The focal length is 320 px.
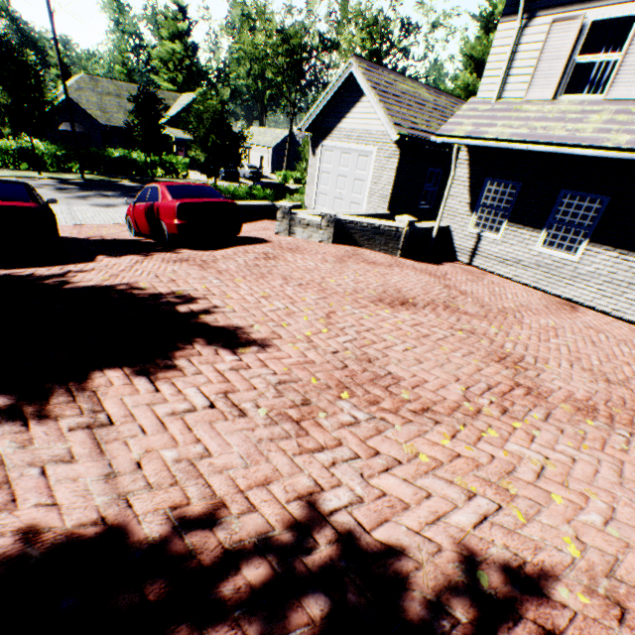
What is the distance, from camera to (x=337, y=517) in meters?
2.43

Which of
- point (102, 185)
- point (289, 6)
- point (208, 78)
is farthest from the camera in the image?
point (208, 78)

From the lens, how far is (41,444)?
266 centimetres

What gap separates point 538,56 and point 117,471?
1173cm

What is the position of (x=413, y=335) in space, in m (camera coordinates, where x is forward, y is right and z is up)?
(5.20, 1.57, -0.30)

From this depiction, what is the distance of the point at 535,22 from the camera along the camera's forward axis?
25.8ft

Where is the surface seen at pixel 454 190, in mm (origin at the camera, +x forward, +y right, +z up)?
(10227, 4426, 4075)

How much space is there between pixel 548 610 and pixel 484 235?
376 inches

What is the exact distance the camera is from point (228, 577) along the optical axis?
2.01 metres

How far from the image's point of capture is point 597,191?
7.63 m

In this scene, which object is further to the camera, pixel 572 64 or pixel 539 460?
pixel 572 64

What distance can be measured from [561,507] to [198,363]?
3.91 metres

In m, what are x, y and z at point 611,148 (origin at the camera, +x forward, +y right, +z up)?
(6.43, 5.96, 3.43)

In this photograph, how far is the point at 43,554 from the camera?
200cm

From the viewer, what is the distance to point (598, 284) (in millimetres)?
7965

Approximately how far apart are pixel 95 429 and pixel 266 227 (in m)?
9.98

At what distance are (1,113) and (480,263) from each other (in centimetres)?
2795

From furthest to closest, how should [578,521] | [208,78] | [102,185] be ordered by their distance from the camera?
1. [208,78]
2. [102,185]
3. [578,521]

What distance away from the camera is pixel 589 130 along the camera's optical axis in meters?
6.87

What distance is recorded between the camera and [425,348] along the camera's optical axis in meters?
4.90

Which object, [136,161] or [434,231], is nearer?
[434,231]

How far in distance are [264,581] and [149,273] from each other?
5575 millimetres

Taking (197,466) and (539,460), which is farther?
(539,460)
